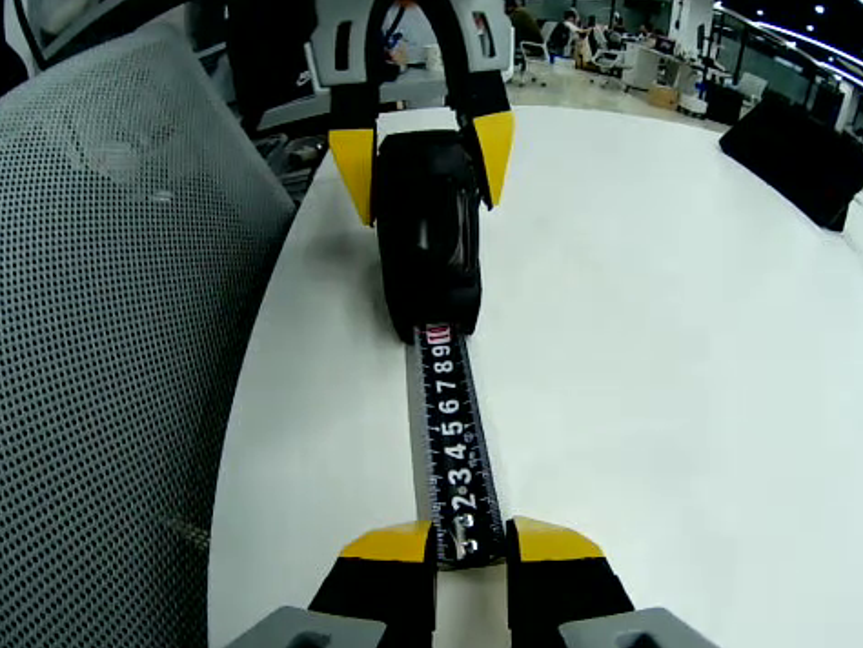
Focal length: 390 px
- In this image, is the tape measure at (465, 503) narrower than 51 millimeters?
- yes
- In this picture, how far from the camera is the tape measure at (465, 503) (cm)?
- 12.6 centimeters, roughly.
